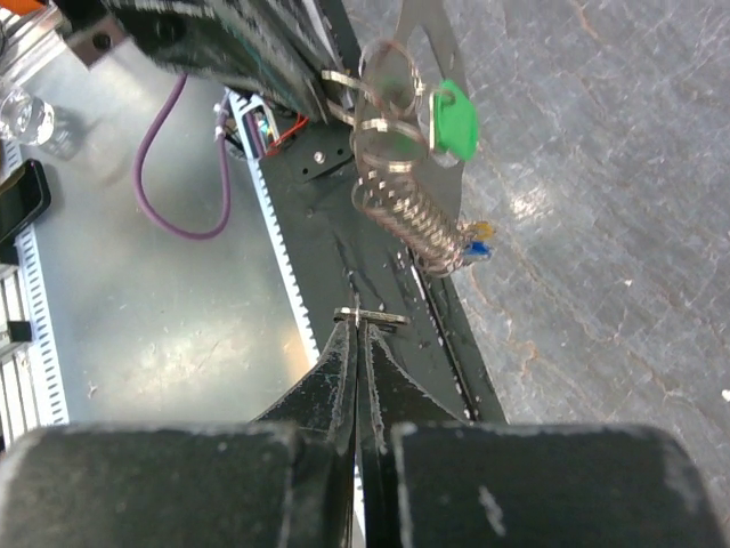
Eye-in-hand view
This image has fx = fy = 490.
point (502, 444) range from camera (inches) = 1.3
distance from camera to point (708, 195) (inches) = 13.9
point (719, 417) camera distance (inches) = 13.3
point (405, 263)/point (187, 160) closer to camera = point (405, 263)
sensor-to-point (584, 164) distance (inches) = 15.3
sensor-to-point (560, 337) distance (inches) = 15.1
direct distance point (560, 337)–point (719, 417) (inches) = 4.5
